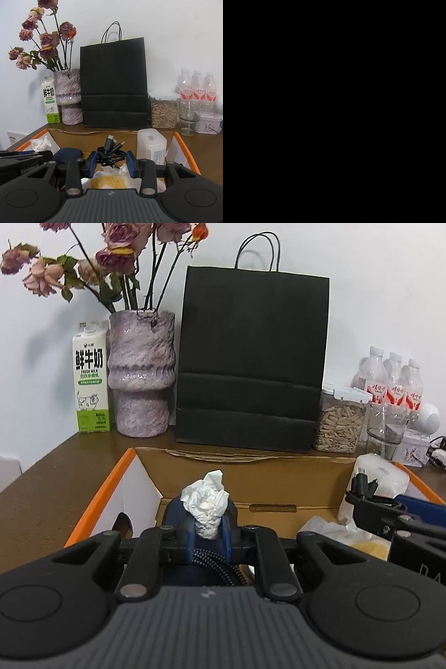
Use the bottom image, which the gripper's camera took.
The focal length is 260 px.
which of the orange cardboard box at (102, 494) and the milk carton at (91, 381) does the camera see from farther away The milk carton sits farther back.
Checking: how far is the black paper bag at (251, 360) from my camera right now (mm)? Around 428mm.
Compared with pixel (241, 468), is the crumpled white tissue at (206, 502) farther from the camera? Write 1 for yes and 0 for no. 0
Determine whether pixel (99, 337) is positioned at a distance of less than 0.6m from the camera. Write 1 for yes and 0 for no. 1
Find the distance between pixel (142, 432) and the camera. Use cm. About 48.1cm from the camera.
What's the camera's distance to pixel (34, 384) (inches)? Depth: 22.2in.
